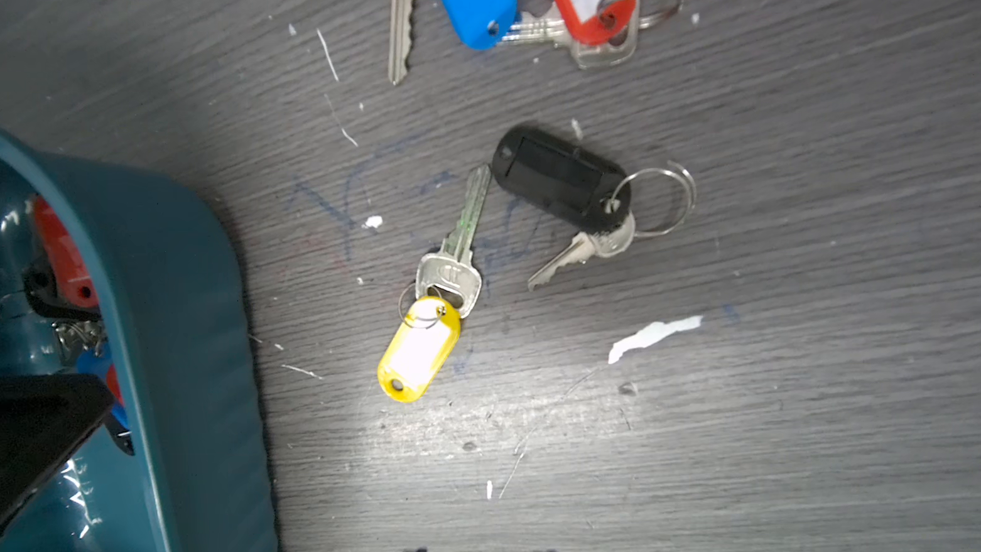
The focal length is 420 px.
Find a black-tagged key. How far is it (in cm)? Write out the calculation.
Pixel: (566, 179)
Edges: (496, 149), (628, 211)
Apparent size = sqrt((628 - 496)^2 + (211 - 149)^2) = 146 px
Physical size: about 4.9 cm
Depth = focal length * physical size / apparent size = 420 * 4.9 / 146 = 14.1 cm
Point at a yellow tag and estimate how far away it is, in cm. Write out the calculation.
Pixel: (428, 334)
Edges: (394, 335), (443, 364)
Apparent size = sqrt((443 - 394)^2 + (364 - 335)^2) = 57 px
Physical size: about 2.3 cm
Depth = focal length * physical size / apparent size = 420 * 2.3 / 57 = 16.9 cm
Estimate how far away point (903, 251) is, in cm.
12.7
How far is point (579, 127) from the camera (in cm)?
14.0
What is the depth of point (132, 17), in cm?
16.8
